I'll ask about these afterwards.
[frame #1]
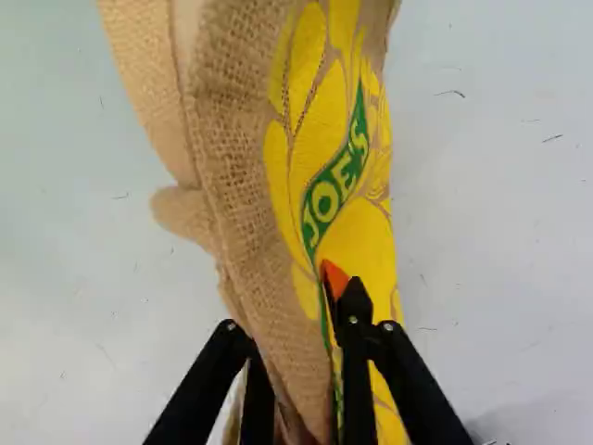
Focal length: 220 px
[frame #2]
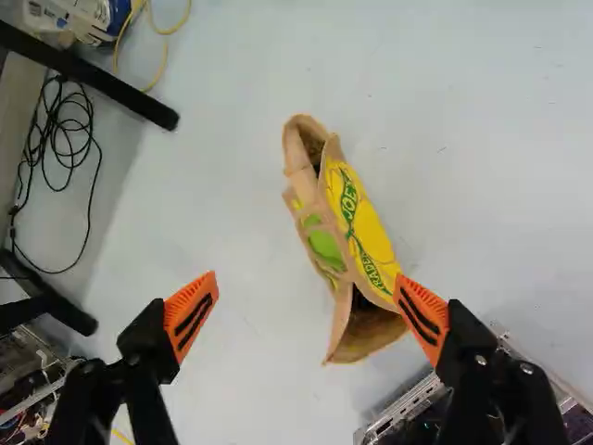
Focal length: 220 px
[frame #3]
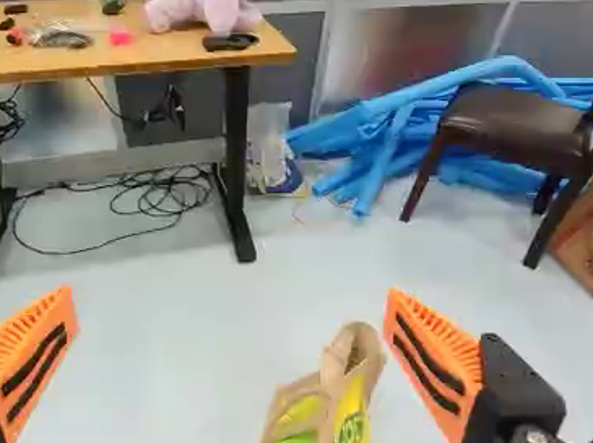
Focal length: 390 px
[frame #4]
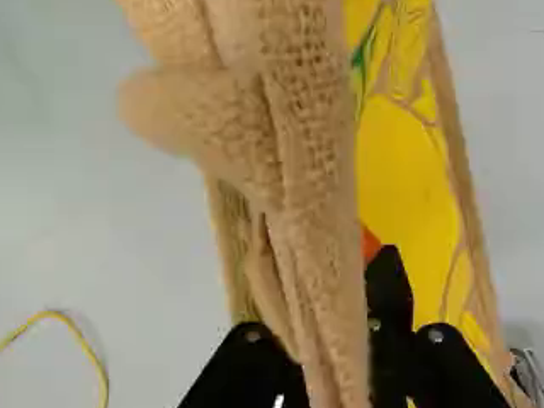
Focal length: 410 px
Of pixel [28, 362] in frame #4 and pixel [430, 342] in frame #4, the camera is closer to pixel [430, 342] in frame #4.
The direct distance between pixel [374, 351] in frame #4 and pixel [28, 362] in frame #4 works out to 1299 millimetres.
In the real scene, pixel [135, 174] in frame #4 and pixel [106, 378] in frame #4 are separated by 538 millimetres, point to point.
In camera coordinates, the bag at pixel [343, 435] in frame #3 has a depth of 742 millimetres.
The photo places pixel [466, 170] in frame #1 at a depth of 320 millimetres.
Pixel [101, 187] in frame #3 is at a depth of 1523 millimetres.
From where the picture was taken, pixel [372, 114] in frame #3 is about 1423 millimetres away.
